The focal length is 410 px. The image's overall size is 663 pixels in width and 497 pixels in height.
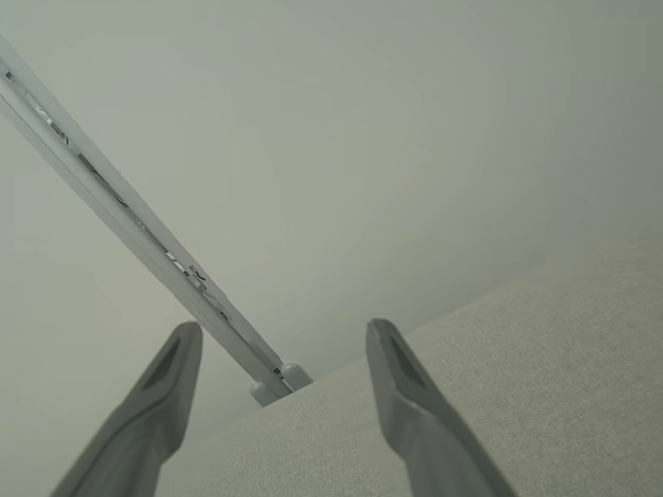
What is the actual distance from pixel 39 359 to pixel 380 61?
0.806 metres

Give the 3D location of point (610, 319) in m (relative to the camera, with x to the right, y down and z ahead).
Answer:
(0.208, 0.054, 0.326)

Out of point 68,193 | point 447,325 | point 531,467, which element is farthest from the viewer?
point 68,193

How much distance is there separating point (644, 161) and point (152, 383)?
740 millimetres

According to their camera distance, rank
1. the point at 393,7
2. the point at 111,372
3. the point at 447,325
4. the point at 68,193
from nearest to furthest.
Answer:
the point at 447,325 < the point at 393,7 < the point at 68,193 < the point at 111,372

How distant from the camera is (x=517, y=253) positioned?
681mm

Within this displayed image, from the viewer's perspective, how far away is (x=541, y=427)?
272 mm

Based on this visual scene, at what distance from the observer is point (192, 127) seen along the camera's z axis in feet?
1.944

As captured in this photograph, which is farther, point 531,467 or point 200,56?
point 200,56

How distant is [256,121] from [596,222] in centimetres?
52.4

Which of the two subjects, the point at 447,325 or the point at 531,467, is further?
the point at 447,325

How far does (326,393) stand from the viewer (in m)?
0.430

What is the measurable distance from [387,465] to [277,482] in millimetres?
108

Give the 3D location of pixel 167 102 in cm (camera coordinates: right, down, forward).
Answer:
(-23.1, -20.6, 57.9)

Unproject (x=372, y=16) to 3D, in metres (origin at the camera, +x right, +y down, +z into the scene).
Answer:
(0.048, -0.287, 0.551)

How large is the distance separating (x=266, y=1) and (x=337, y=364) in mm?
582

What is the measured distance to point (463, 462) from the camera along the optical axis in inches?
2.67

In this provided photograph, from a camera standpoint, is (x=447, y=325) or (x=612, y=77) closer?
(x=447, y=325)

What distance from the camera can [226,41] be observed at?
21.82 inches

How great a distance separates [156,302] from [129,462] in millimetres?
691

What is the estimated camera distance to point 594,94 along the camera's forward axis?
23.42 inches

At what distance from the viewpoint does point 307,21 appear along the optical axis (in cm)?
55.1

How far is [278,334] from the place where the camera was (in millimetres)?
737
